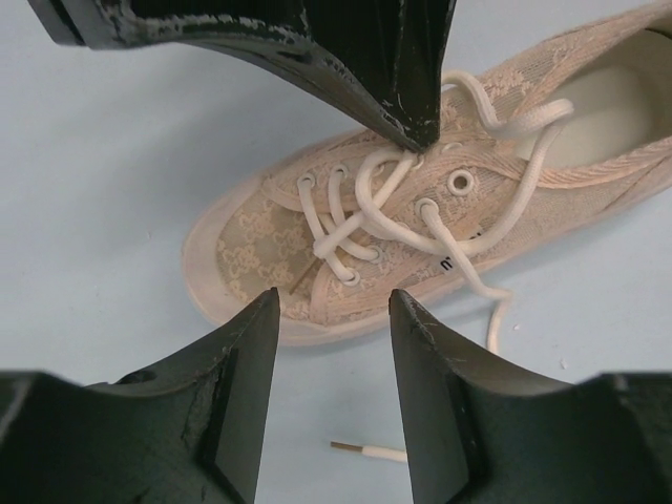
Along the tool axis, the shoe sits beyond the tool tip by 0.031 m.
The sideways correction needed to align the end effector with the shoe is 0.025 m right.
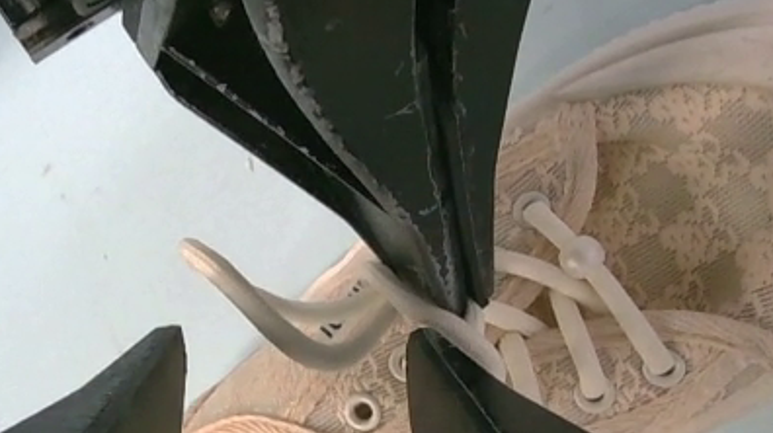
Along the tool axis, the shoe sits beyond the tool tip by 0.037 m.
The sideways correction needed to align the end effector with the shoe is 0.096 m right.
